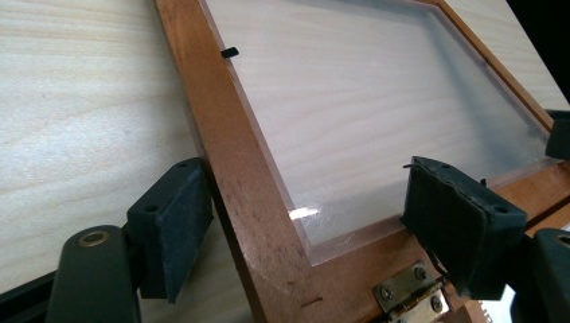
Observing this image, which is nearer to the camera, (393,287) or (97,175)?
(393,287)

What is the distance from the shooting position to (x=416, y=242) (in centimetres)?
8.2

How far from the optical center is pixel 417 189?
0.285ft

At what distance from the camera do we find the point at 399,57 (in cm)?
22.7

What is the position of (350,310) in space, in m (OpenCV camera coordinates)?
(0.017, 0.038, 0.074)

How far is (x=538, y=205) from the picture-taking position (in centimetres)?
13.4

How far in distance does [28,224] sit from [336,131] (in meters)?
0.136

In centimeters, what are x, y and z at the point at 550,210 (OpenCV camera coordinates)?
(12.7, 2.4, 13.7)

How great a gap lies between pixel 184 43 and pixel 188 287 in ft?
0.268

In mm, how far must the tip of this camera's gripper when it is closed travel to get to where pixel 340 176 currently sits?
43

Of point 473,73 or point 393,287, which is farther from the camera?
point 473,73

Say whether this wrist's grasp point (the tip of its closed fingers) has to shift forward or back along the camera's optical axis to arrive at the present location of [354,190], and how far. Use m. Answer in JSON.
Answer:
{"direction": "forward", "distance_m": 0.040}

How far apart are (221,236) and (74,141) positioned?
6.2 cm

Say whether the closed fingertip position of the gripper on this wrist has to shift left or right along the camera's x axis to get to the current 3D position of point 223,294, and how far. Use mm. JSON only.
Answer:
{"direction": "left", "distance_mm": 33}

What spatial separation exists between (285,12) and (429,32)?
0.165 metres

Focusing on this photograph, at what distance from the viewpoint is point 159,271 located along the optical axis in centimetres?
6.4

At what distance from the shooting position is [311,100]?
0.532ft

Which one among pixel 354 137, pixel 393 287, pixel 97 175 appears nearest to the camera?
pixel 393 287

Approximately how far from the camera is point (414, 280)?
81 mm

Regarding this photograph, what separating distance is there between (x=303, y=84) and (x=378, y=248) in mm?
105

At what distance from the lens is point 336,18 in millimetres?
205

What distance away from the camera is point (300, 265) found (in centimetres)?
6.6

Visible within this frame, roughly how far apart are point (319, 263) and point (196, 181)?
0.124ft

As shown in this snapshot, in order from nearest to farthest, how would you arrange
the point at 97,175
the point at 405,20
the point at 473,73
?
the point at 97,175, the point at 405,20, the point at 473,73

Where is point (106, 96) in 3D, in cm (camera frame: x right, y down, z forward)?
(-6.9, -2.5, 11.3)

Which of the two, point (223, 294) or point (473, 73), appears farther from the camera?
point (473, 73)

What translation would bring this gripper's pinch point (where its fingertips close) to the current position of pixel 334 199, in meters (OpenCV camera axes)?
(0.014, 0.013, 0.031)
